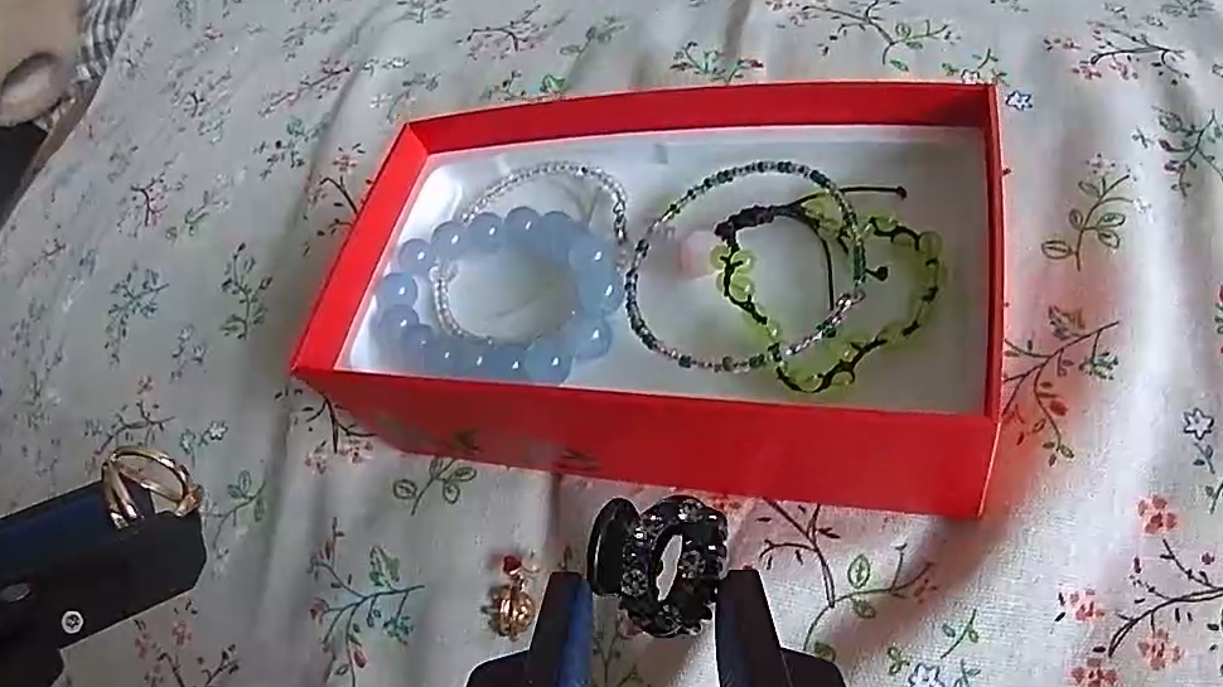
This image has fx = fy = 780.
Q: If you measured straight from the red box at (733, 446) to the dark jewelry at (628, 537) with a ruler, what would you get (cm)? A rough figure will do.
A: 5
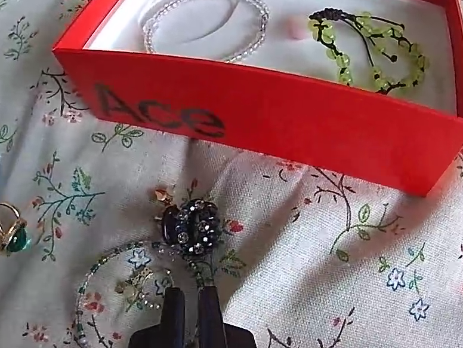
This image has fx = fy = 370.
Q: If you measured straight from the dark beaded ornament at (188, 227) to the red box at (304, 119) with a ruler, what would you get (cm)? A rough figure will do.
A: 6
